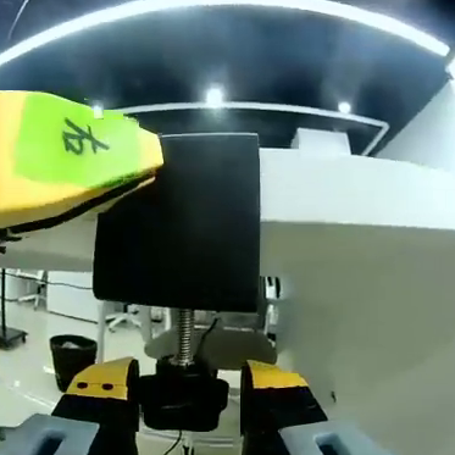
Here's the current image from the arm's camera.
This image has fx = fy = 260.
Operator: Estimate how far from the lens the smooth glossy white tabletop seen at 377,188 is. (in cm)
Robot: The camera is 6.9 cm from the smooth glossy white tabletop seen at 377,188.
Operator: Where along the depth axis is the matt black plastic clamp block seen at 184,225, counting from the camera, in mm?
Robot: Around 73 mm.
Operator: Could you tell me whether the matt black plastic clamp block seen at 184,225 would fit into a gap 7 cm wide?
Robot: Yes
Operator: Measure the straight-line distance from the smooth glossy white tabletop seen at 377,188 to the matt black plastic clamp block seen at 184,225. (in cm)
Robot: It's about 6.6 cm.
